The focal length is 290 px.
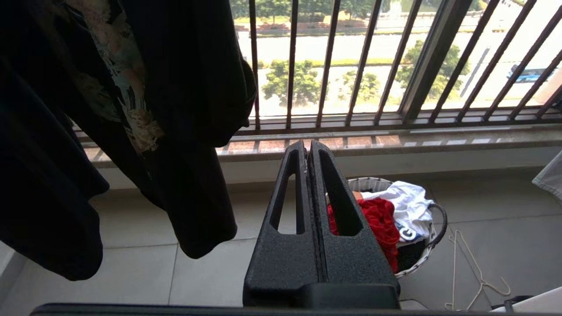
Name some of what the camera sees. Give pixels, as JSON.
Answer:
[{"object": "wire hanger", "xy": [476, 274]}]

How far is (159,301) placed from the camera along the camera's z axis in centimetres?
107.8
